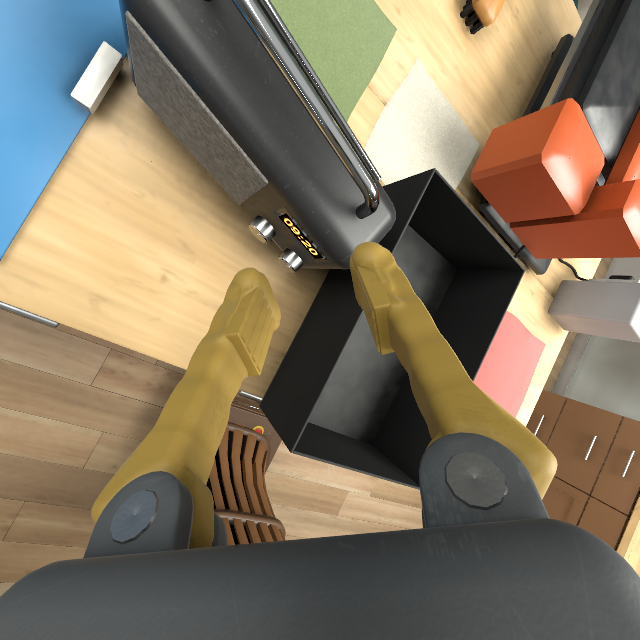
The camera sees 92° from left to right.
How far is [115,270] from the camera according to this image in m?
0.331

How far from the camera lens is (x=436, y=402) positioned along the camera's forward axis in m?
0.068

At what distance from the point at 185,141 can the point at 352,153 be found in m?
0.182

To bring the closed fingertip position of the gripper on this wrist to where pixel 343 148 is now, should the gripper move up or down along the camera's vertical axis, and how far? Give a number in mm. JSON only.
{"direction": "up", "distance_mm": 110}

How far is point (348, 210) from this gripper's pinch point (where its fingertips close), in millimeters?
161

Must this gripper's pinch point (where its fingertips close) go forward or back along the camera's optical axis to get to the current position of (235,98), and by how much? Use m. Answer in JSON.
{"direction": "forward", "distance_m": 0.084}

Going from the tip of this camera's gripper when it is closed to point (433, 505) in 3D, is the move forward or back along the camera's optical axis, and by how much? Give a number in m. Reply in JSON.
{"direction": "back", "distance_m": 0.085}

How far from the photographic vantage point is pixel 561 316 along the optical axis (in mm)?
696

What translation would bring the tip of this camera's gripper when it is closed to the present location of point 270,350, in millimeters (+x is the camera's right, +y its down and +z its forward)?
(-65, 57, 290)

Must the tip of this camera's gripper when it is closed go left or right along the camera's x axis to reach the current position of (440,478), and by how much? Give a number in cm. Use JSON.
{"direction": "right", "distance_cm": 2.4}

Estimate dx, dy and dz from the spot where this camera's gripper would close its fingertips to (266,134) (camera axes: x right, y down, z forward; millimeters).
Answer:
(-37, -125, 97)

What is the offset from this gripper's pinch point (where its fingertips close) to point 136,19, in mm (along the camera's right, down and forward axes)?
(-116, -180, 65)

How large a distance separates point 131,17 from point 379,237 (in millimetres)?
234

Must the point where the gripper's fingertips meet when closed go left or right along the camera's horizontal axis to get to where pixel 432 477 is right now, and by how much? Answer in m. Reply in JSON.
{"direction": "right", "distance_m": 0.023}

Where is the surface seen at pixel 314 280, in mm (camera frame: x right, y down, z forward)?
(-8, -56, 438)

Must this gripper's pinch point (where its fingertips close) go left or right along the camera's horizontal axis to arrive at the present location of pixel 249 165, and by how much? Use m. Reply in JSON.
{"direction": "left", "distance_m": 0.054}

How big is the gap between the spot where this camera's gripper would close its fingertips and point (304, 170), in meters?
0.155

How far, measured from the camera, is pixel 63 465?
1.052 meters

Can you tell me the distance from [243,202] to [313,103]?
0.493 feet

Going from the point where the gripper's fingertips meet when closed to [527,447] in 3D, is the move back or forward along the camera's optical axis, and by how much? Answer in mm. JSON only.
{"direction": "back", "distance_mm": 79}
